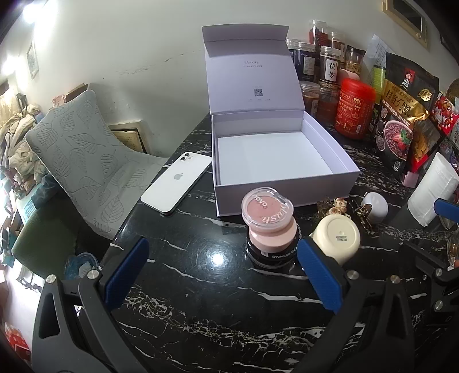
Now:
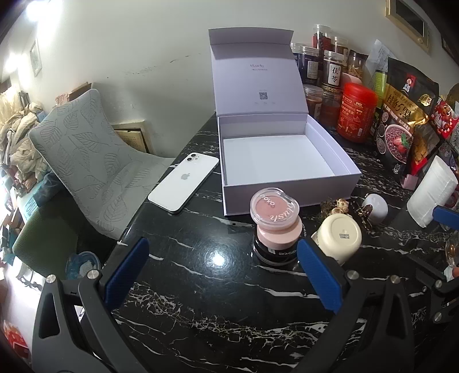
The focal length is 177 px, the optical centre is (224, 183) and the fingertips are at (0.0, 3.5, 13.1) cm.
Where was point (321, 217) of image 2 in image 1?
[318, 217]
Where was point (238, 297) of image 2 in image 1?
[230, 302]
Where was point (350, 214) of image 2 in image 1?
[348, 213]
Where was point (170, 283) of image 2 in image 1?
[161, 285]
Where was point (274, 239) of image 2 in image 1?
[267, 242]
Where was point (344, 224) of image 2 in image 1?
[341, 226]
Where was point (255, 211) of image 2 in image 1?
[247, 212]
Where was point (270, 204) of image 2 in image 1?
[262, 205]
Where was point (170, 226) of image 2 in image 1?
[162, 227]
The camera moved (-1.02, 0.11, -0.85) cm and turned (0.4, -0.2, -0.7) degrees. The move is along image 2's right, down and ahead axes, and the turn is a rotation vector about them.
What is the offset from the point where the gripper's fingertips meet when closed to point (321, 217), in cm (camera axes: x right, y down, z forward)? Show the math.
Match in image 1: (318, 217)
Lens distortion: too large to triangulate
Estimated depth ≈ 21.9 cm
Right of the camera ≈ 13.8 cm
Down from the camera ≈ 4.8 cm
From the fingertips = (right, down, depth) - fingertips = (13.8, 4.8, 21.9) - (0.0, 3.5, 13.1) = (13.8, 1.3, 8.8) cm
Is that point where the fingertips would close? no
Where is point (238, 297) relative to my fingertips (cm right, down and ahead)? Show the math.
Match in image 1: (230, 302)
Lens distortion: too large to triangulate
Estimated depth ≈ 17.3 cm
Right of the camera ≈ 1.7 cm
Down from the camera ≈ 13.2 cm
From the fingertips = (right, down, depth) - fingertips = (1.7, 13.2, 17.3) - (0.0, 3.5, 13.1) = (1.7, 9.7, 4.2) cm
Is that point where the fingertips would close? no
